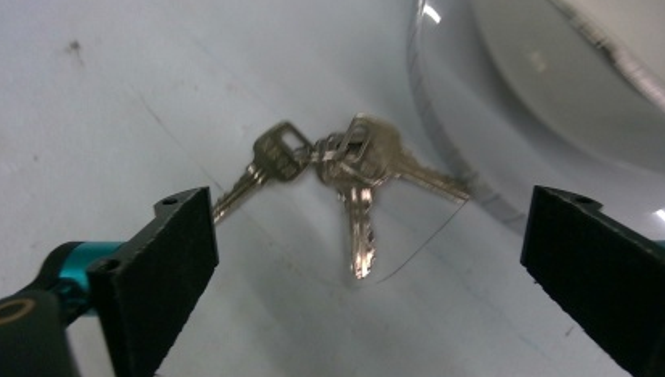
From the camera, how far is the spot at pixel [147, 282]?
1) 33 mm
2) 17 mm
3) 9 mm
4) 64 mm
4
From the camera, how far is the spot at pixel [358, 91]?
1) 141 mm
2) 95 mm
1
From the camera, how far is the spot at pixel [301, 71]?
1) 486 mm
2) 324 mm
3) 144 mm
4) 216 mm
3
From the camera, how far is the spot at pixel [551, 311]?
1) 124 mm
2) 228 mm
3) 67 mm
1
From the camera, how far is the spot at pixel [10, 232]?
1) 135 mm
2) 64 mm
1
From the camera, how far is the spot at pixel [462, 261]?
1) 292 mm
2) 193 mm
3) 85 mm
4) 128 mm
4
